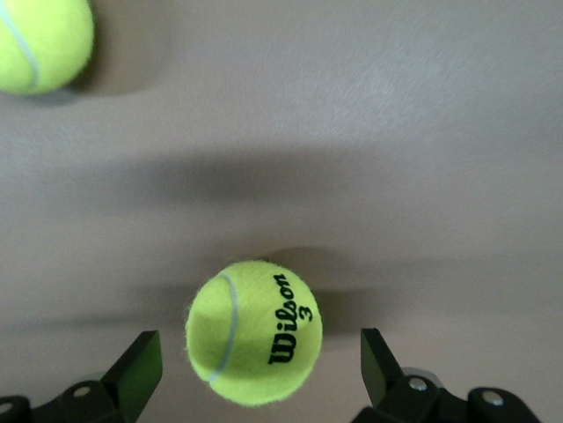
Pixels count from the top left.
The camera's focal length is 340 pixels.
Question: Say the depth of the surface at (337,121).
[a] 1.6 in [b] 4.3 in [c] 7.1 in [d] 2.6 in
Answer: c

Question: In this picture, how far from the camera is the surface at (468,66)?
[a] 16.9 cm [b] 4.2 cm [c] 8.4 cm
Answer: a

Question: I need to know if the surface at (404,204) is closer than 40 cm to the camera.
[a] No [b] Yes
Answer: b

